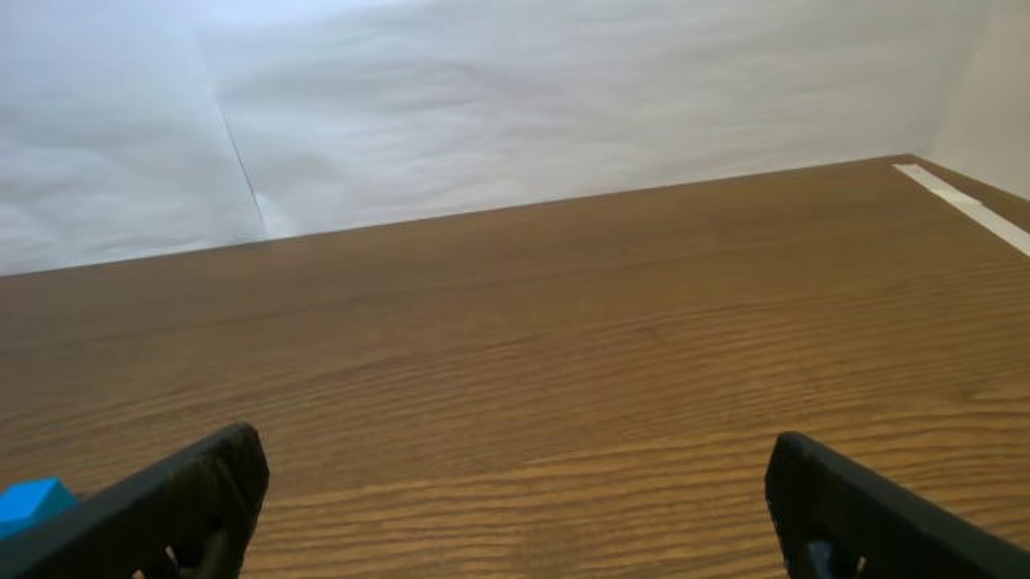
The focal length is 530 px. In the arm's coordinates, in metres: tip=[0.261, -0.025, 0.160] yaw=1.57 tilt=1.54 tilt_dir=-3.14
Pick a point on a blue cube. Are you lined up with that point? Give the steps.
Blue cube: at (37, 499)
Where the gripper would land if it went straight down: below the image
Gap right in the image ≈ -0.284 m
Gap up in the image ≈ 0.120 m
Image right, in the arm's axes = (cos(yaw), sin(yaw)) = (cos(1.57), sin(1.57)) = (0.001, 1.000)
Image up, in the arm's axes = (-sin(yaw), cos(yaw)) = (-1.000, 0.001)
Move = gap right × image right + gap up × image up = -0.284 × (0.001, 1.000) + 0.120 × (-1.000, 0.001) = (-0.120, -0.284) m
New position = tip + move = (0.261, -0.025) + (-0.120, -0.284) = (0.141, -0.309) m
Length of the move = √((-0.120)² + (-0.284)²) = 0.308 m
Lined up (within 0.02 m)? 0.308 ≥ 0.02, so no
